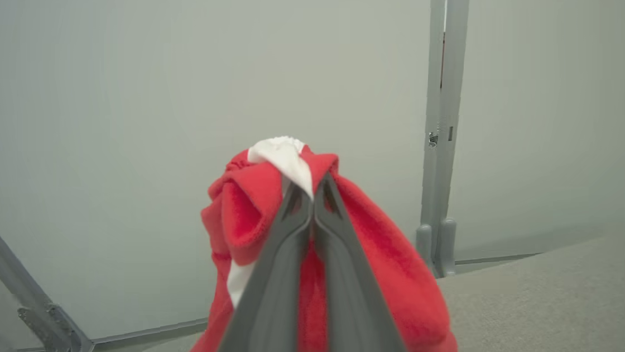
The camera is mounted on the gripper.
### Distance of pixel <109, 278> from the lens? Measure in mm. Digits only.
620

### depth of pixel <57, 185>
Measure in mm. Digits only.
506

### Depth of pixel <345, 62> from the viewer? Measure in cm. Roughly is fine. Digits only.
51

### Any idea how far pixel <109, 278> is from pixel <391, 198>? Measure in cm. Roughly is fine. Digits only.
70

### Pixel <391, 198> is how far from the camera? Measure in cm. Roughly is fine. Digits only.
67

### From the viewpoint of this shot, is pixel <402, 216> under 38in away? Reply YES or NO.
YES

